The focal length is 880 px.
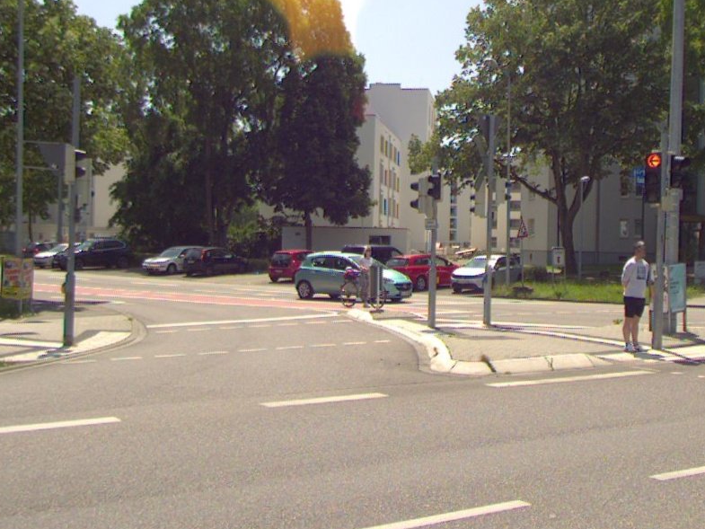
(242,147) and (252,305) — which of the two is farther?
(242,147)

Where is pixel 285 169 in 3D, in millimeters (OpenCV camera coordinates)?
(-4602, -6257, 60585)

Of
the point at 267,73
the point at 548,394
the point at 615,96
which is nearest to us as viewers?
the point at 548,394

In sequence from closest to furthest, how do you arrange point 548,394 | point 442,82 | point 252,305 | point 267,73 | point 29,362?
1. point 548,394
2. point 29,362
3. point 252,305
4. point 442,82
5. point 267,73

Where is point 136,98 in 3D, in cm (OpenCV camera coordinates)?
(-1618, -1195, 6620)

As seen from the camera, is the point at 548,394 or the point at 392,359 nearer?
the point at 548,394

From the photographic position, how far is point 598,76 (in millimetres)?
47676

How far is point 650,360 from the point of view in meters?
12.4

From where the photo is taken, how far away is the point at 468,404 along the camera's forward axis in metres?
8.52

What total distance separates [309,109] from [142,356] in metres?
49.7

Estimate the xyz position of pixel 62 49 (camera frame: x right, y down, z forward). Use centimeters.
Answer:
(-757, -540, 2314)

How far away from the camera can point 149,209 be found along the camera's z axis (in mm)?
67413

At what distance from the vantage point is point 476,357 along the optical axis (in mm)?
11667

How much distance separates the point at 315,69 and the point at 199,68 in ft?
26.1

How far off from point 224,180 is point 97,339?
47918 millimetres

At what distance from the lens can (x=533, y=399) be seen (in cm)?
902

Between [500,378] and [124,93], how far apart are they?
2379 inches

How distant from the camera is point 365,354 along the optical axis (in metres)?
12.7

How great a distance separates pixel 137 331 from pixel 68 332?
1846 millimetres

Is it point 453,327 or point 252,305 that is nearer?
point 453,327

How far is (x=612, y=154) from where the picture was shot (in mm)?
51387

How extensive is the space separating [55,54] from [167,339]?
11383mm

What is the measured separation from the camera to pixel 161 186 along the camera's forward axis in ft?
211
